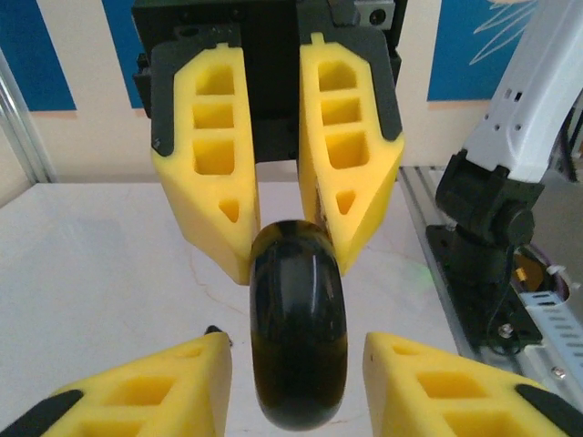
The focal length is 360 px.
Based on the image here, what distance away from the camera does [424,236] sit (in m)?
0.501

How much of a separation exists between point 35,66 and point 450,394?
0.815m

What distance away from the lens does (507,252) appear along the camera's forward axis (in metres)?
0.365

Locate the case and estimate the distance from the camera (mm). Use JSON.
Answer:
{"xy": [298, 337], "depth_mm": 69}

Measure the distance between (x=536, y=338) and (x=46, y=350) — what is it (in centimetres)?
49.2

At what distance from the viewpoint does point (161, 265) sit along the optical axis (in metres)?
0.475

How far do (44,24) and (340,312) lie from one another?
30.09 inches

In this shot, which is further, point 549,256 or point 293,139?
point 549,256

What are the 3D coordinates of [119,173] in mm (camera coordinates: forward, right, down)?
(738, -357, -92)

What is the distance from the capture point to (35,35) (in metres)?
0.612

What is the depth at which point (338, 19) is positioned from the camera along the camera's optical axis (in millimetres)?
108

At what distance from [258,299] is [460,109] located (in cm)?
65.9

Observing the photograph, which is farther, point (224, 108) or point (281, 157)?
point (281, 157)

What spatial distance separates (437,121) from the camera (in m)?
0.637

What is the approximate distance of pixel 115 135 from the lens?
696mm

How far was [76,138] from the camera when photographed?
0.706m

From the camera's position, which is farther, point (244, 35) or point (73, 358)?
point (73, 358)

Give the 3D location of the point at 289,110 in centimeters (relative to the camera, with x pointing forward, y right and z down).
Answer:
(14.5, -0.1, -4.3)
